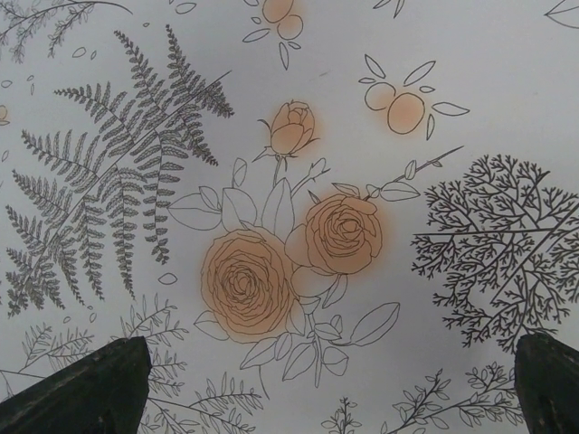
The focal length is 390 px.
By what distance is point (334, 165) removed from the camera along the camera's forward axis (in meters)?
0.127

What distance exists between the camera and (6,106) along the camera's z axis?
0.202 m

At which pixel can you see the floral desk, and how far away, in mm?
(480,108), 108 mm

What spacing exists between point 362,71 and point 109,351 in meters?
0.103

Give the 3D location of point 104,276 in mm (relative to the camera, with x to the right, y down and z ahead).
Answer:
(-78, 25, 174)

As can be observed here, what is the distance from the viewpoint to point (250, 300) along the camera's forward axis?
14.2cm

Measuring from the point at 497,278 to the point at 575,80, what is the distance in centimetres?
5.7

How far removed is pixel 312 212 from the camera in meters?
0.131

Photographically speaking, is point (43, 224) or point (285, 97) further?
point (43, 224)

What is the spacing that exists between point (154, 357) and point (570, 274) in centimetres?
15.0

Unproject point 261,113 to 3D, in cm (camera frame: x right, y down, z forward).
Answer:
(-0.9, -3.6, 13.9)

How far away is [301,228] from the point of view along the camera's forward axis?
133 mm

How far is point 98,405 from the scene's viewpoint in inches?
3.06

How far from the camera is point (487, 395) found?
10.7 cm

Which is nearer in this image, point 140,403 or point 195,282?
point 140,403

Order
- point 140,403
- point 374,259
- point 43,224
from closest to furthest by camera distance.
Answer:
point 140,403, point 374,259, point 43,224

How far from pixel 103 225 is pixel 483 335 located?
0.153m

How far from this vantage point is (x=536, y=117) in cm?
10.1
